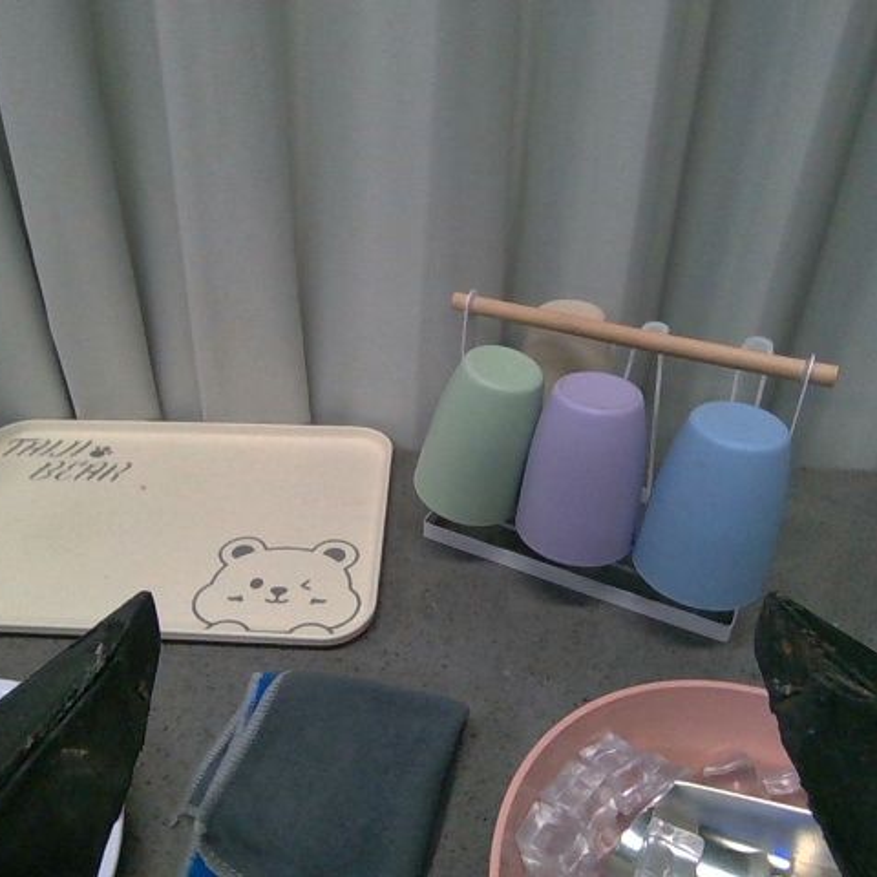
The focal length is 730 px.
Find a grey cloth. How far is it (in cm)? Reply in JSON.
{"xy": [322, 781], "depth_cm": 37.8}
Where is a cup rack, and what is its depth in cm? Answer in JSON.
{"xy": [614, 583], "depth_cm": 50.8}
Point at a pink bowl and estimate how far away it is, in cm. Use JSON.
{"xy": [697, 722], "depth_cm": 32.9}
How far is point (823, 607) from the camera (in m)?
0.51
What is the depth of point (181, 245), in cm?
59.7
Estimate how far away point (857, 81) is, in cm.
53.3
